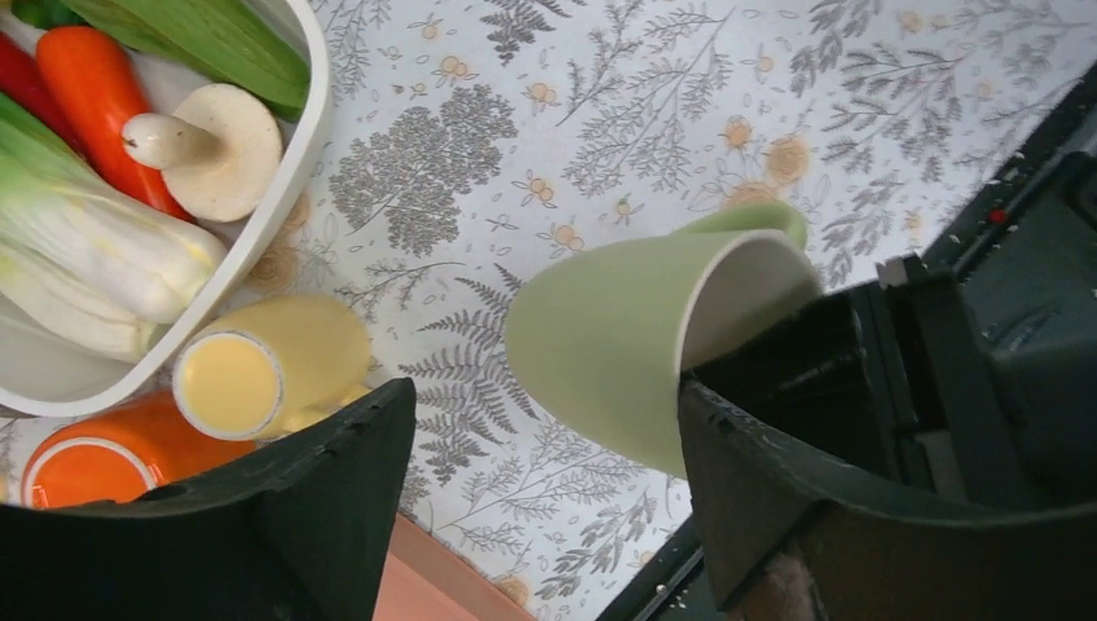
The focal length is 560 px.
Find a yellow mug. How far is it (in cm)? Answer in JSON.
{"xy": [272, 368], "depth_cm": 27.4}
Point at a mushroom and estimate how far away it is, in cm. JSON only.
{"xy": [211, 145], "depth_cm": 30.8}
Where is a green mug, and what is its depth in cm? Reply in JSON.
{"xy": [650, 304], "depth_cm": 15.7}
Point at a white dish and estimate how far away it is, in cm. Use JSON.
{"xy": [58, 382], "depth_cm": 30.6}
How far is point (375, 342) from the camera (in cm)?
37.6
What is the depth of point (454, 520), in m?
0.391
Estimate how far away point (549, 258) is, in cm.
37.3
